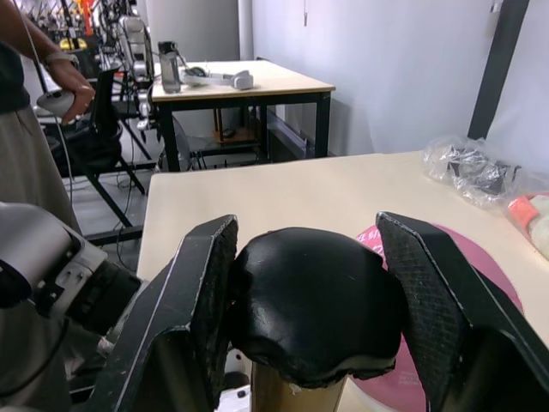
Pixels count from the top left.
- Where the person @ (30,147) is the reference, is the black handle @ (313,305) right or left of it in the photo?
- right
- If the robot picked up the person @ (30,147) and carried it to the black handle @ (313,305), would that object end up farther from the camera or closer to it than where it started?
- closer
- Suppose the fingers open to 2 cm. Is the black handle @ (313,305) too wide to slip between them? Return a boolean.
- true
